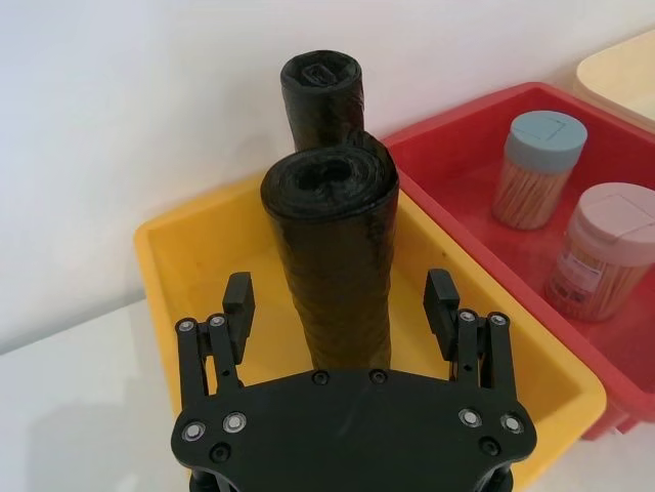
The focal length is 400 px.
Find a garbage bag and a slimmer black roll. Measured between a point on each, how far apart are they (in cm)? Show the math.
Garbage bag: at (335, 247), depth: about 15.2 cm
Slimmer black roll: at (322, 92), depth: about 20.5 cm
Gap in the image plane: about 7.9 cm
Depth gap = 20.5 - 15.2 = 5.3 cm
Straight-line distance = sqrt(gap in the image plane^2 + depth gap^2) = sqrt(7.9^2 + 5.3^2) = 9.5 cm
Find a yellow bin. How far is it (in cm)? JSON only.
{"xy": [195, 257], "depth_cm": 33.8}
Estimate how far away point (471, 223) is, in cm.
35.1
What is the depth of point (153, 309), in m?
0.25
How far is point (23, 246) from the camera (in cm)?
29.6
